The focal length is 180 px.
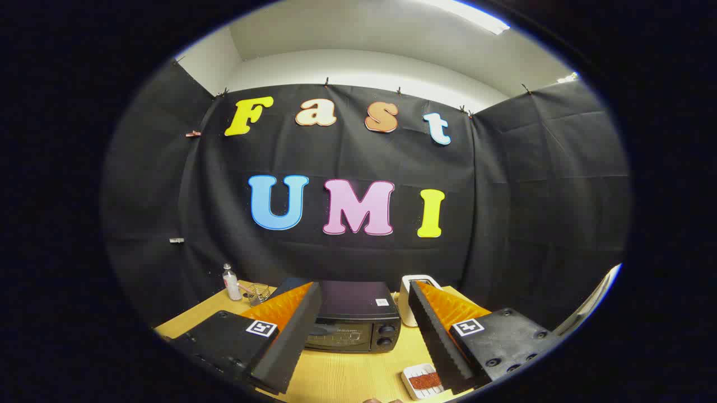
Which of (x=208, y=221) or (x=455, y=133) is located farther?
(x=455, y=133)

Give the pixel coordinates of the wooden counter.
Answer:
[342, 377]

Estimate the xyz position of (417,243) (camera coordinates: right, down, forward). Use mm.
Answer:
(292, 217, 968)

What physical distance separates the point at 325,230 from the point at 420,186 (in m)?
0.592

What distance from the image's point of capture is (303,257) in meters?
0.856

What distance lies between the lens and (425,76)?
1.113m

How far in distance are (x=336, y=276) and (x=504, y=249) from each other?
0.989 metres

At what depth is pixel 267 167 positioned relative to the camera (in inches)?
33.54

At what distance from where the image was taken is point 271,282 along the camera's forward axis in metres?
0.807

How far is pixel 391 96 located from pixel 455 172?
0.732 meters

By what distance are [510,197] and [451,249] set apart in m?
0.536

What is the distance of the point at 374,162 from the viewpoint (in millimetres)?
961

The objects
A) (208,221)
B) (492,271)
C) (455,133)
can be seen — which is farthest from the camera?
(455,133)

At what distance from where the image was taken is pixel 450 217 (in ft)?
3.345

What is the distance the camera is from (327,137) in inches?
36.39

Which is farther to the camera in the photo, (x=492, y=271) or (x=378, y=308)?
(x=492, y=271)

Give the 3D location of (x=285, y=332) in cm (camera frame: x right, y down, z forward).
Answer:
(-3.9, 7.1, 6.5)

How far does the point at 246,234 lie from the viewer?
0.800 m
